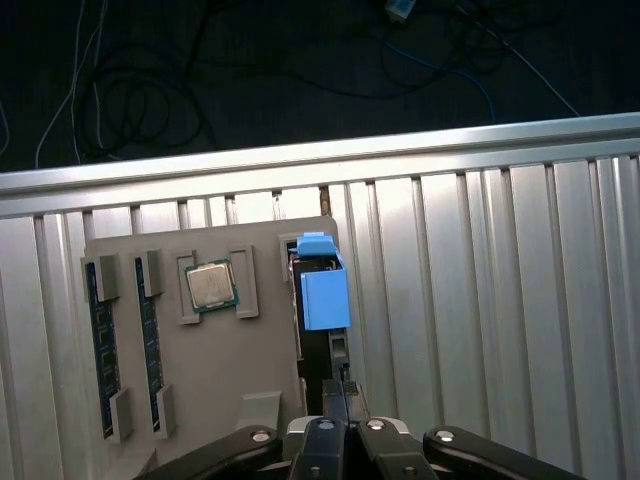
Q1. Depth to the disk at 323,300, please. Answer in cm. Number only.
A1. 18

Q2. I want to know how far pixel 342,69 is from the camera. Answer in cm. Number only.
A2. 116

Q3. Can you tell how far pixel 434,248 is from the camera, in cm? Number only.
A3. 34

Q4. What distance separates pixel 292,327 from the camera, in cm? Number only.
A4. 33

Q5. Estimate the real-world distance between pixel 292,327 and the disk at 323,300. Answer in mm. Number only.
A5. 159

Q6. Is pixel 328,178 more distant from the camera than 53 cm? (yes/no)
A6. No.

